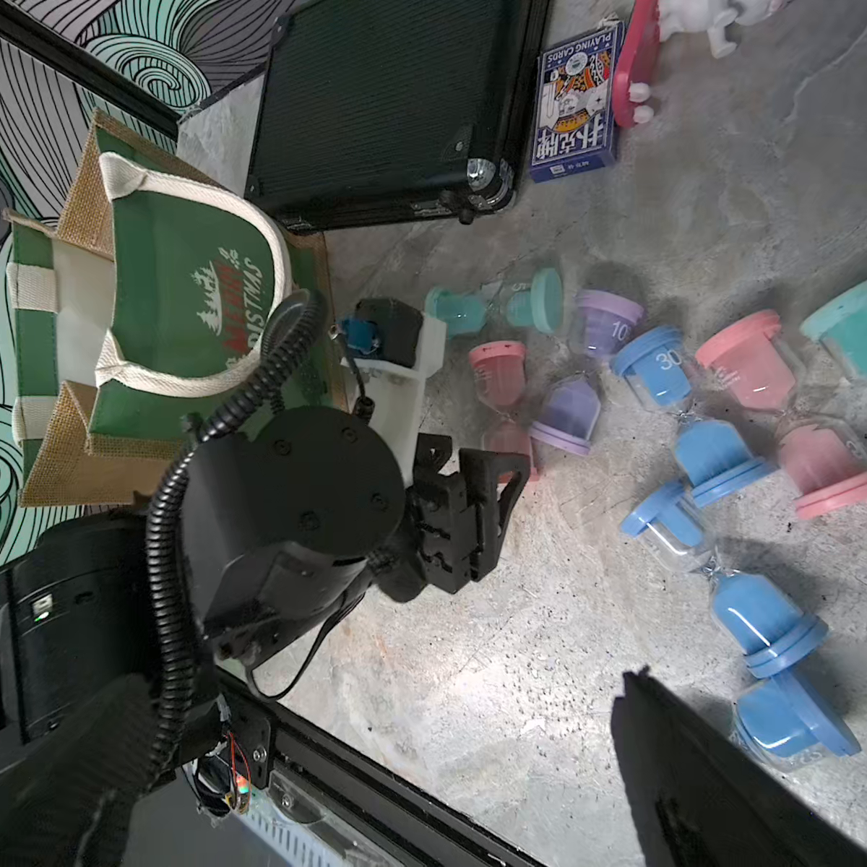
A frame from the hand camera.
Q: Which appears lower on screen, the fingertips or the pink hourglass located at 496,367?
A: The fingertips
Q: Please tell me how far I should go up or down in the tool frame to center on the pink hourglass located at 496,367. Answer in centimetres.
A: Down: 3.9 centimetres
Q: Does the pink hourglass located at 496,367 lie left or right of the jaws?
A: Right
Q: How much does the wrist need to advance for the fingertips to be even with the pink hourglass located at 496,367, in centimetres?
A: 29.0 centimetres
